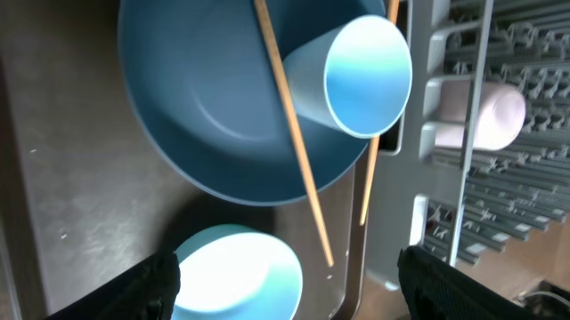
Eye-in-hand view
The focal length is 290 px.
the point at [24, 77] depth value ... 17.1 centimetres.
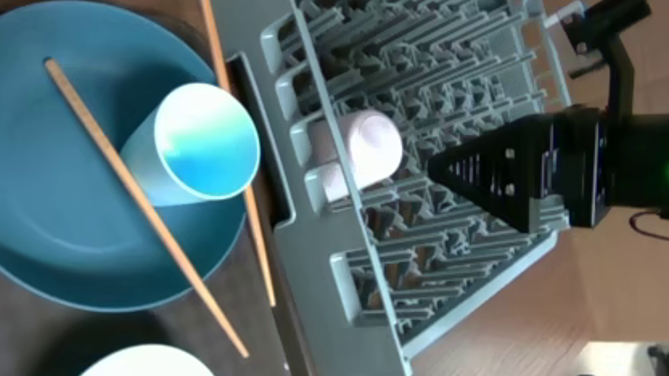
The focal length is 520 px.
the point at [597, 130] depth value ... 28.8 centimetres.
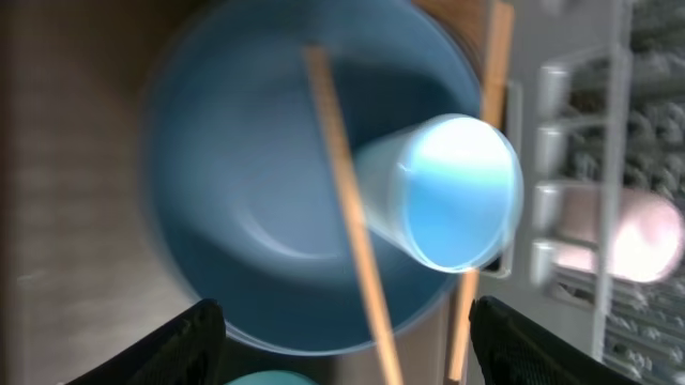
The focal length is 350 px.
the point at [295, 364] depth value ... 23.6 centimetres.
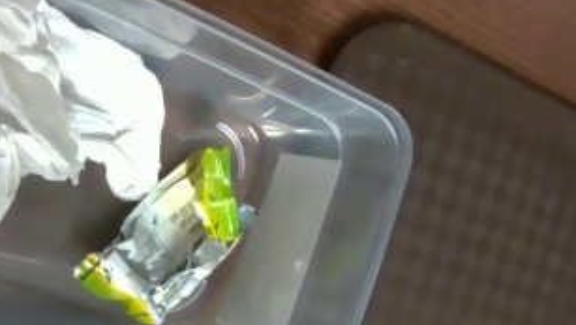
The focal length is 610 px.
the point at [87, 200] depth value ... 27.3 centimetres.
